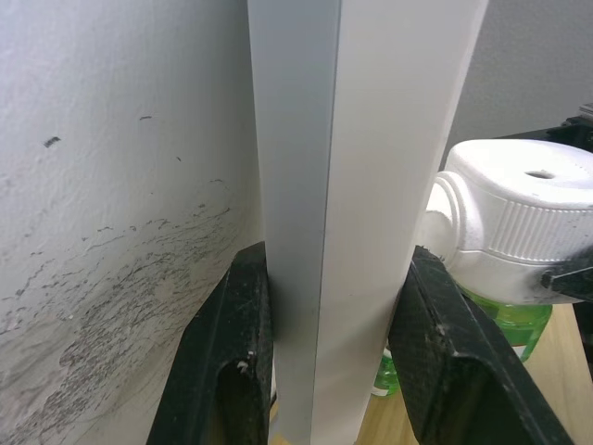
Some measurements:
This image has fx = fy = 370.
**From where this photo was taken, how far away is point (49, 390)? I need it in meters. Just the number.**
0.083

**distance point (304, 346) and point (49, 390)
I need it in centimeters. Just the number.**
5.9

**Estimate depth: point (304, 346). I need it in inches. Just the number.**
3.1

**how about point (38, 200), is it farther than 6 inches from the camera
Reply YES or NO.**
NO

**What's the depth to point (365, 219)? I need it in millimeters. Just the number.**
61

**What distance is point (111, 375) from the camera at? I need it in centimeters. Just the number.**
9.8

